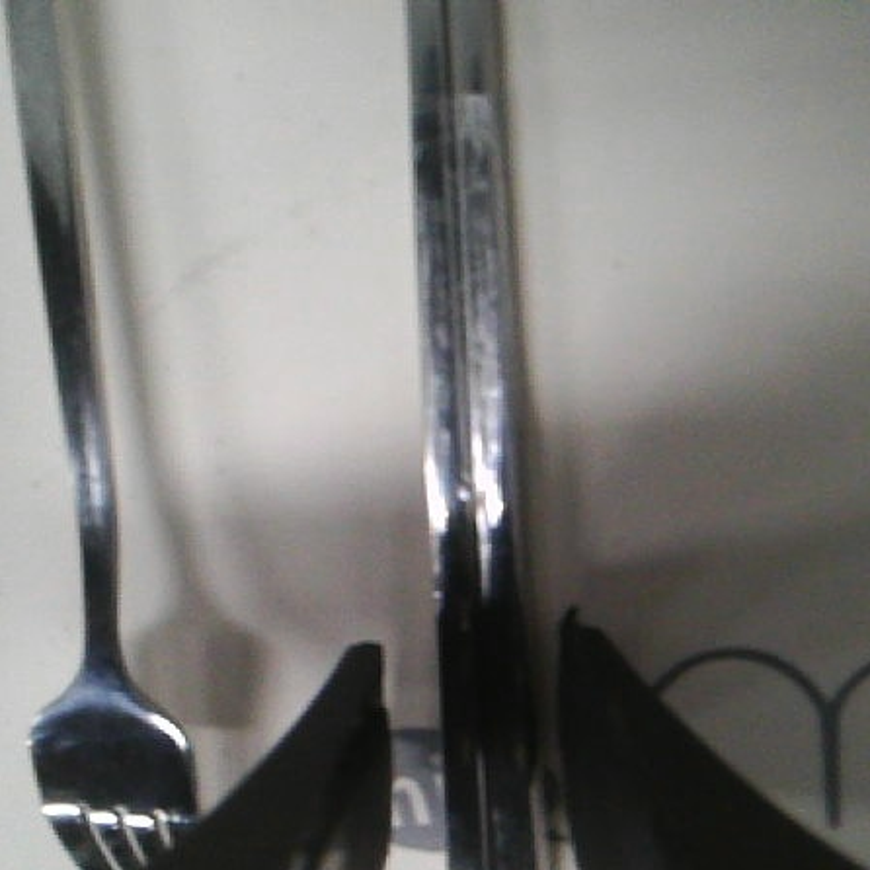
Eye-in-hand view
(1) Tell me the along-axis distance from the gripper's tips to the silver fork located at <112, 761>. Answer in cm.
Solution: 0.7 cm.
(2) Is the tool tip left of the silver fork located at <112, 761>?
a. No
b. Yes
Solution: a
